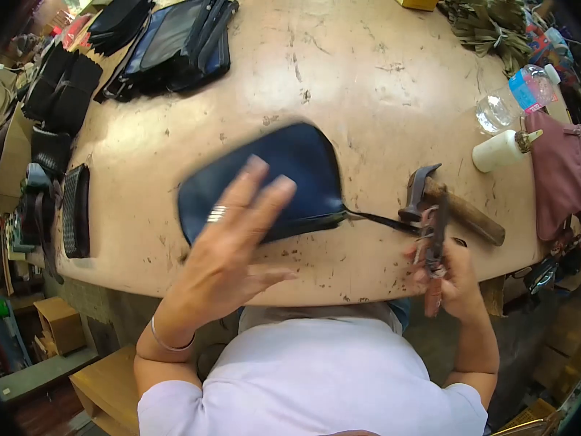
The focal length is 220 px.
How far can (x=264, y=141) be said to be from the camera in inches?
8.99

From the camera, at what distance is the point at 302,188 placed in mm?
218

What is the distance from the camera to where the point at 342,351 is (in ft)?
0.66

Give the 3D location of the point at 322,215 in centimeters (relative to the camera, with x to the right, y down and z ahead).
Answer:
(3.1, -0.2, 21.2)

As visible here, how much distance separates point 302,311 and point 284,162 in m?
0.22

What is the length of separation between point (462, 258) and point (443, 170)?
0.527 feet

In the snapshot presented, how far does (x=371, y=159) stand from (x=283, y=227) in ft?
0.50

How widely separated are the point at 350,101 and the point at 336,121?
43mm

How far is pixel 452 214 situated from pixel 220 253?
0.29 metres

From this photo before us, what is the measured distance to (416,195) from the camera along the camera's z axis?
0.25 metres

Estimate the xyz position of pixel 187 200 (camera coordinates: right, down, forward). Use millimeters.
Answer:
(-141, -24, 281)

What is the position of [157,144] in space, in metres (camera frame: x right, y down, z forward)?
(-0.222, -0.123, 0.308)

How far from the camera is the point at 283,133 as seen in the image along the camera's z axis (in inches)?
8.67

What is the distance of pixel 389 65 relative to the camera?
27.7 cm

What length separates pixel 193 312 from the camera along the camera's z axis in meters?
0.16

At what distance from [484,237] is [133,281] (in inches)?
22.68

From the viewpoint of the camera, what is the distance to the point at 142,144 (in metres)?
0.31

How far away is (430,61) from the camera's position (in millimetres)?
266
